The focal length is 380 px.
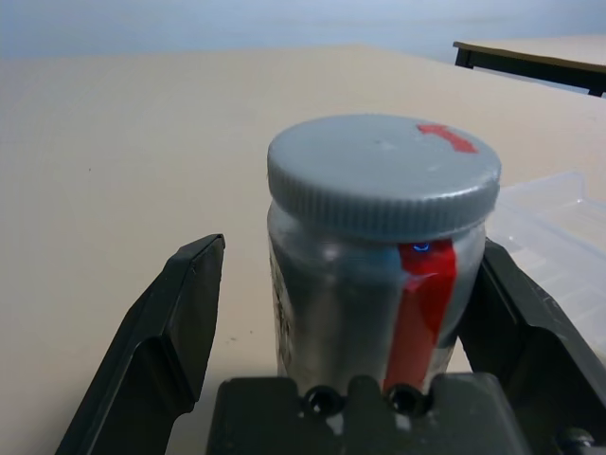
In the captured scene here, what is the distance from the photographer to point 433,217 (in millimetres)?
68

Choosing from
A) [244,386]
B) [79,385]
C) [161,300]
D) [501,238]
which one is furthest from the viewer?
[501,238]

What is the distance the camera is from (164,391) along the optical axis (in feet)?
0.267

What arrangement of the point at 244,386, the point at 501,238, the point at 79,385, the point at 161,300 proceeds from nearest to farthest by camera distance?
the point at 244,386
the point at 161,300
the point at 79,385
the point at 501,238

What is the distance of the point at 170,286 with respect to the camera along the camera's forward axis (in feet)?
0.291

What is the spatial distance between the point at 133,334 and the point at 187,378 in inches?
0.67

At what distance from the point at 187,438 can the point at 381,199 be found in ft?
0.430

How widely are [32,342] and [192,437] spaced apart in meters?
0.091

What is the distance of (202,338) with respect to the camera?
9.6cm

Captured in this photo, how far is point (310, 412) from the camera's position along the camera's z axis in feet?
0.188

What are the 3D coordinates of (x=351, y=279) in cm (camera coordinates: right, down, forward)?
(0.9, 1.0, 7.4)

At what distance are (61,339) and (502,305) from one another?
18.6cm

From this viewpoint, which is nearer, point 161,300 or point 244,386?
point 244,386

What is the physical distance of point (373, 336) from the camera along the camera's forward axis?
8.2cm

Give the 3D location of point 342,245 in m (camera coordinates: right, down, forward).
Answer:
(0.007, 0.003, 0.073)

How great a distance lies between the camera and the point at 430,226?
0.069m

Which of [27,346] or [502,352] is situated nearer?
[502,352]

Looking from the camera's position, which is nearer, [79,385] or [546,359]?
[546,359]

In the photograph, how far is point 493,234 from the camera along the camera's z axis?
27.7 centimetres

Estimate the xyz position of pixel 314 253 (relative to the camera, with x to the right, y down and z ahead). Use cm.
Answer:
(0.2, 0.5, 7.6)

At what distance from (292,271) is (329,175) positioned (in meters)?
0.024

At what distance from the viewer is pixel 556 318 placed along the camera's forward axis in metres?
0.076
